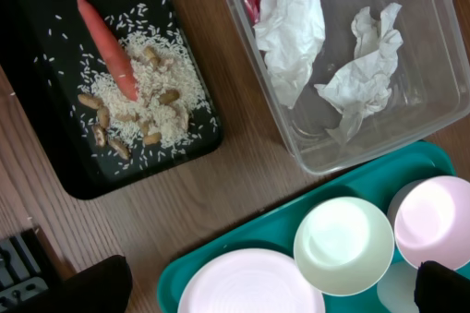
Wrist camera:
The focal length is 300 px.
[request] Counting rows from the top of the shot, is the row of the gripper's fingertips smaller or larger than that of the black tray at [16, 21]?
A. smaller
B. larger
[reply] B
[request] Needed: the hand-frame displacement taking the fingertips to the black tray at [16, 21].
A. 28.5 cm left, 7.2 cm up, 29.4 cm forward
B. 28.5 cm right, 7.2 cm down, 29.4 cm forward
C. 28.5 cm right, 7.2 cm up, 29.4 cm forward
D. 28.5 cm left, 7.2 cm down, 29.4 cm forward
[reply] A
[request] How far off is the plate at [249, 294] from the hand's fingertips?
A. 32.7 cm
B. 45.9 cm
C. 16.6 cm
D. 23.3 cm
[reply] A
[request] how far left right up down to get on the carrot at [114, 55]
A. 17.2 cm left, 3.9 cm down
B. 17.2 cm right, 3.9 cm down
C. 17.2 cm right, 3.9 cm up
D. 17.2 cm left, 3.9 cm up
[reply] D
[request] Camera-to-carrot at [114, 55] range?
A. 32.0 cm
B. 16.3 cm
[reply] A
